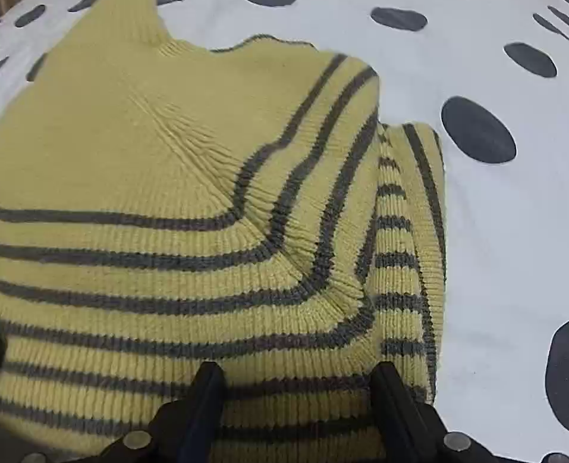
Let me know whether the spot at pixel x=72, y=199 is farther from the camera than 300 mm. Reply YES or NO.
NO
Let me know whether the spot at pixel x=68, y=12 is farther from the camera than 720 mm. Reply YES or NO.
NO
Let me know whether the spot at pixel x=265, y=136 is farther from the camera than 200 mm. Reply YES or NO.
NO
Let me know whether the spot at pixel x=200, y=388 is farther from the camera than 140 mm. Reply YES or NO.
NO
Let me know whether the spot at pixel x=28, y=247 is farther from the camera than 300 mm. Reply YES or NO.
NO
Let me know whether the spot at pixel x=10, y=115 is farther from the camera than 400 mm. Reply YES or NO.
NO
